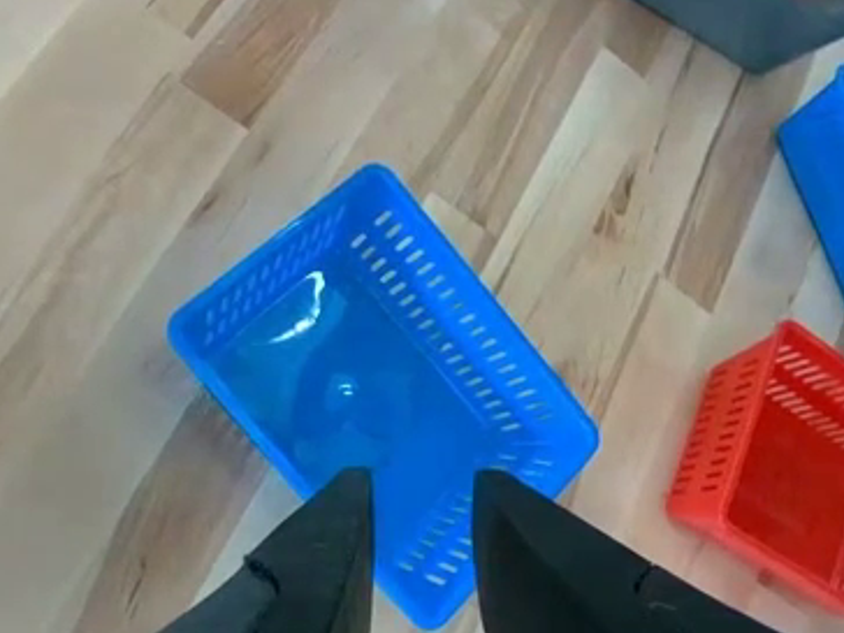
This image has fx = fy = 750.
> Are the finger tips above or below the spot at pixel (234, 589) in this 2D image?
Above.
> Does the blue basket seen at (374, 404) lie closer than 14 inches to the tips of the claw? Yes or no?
Yes.
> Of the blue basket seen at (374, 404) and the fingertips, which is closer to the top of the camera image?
The blue basket seen at (374, 404).
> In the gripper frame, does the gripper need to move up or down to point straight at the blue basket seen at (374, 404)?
Down.
